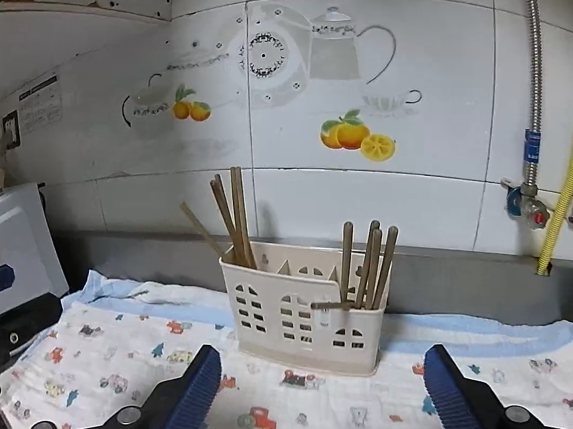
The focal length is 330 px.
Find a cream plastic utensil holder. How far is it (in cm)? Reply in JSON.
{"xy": [277, 326], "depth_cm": 39.6}
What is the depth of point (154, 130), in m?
0.447
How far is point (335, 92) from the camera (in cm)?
38.9
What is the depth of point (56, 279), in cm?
51.3
